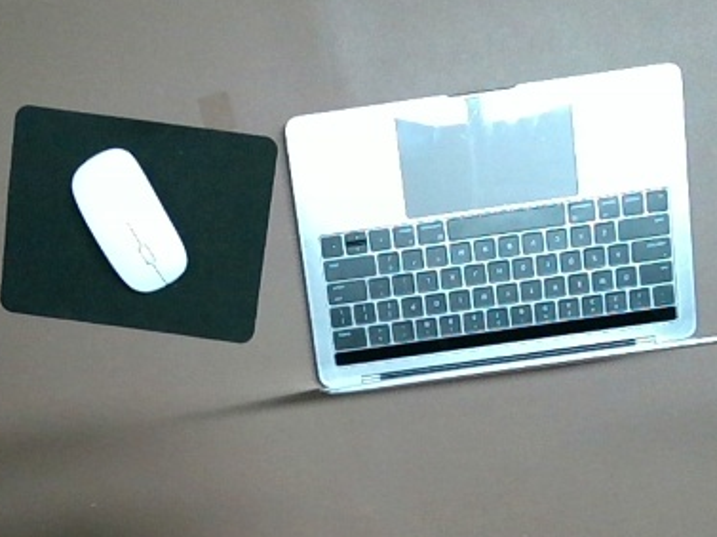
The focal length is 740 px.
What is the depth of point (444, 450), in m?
0.603
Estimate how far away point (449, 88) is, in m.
0.561
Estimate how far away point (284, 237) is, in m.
0.580
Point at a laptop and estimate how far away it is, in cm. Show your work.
Pixel: (497, 231)
Opposite edges: (302, 257), (689, 202)
Size in pixels = √((689 − 302)² + (257 − 202)²) = 391 px
True size ≈ 30.1 cm
Depth = focal length × true size / size in pixels = 740 × 30.1 / 391 = 57.0 cm
